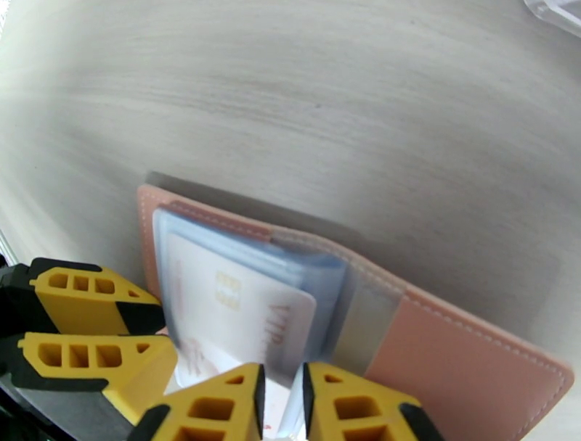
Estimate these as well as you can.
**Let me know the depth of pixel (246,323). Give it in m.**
It's 0.092 meters away.

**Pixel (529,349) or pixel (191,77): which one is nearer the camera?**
It's pixel (529,349).

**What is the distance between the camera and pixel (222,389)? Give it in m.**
Maybe 0.071 meters.

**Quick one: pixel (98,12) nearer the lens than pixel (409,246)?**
Nope

